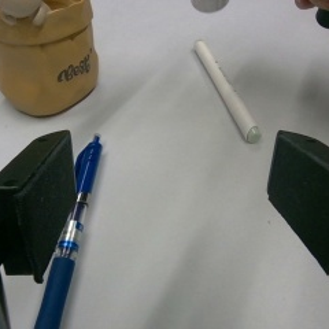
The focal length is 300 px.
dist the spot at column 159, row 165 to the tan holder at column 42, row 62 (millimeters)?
They're about 109 mm apart.
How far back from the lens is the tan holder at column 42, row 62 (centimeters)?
I'd say 20.5 cm.
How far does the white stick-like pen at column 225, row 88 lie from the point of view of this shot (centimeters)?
Somewhere near 26.1 cm.
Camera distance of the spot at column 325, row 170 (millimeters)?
Roughly 85 mm.
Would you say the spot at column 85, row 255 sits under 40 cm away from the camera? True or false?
true
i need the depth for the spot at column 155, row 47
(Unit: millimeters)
321 mm or so.
